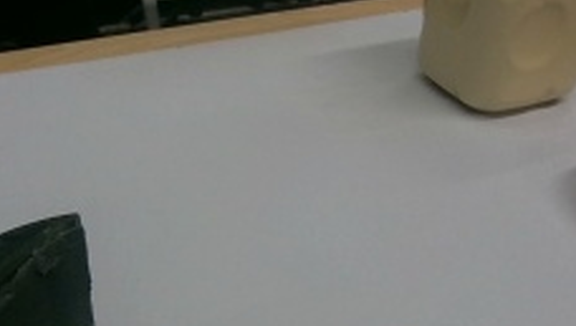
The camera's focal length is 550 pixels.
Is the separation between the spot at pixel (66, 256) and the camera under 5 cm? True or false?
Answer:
false
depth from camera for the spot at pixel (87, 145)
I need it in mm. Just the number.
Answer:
314
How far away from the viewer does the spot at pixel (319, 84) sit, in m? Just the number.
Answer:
0.373
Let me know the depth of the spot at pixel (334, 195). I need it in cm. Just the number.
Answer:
27.0
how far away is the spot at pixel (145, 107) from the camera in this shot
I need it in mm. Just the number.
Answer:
349
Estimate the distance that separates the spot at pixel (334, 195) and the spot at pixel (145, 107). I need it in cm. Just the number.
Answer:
14.5
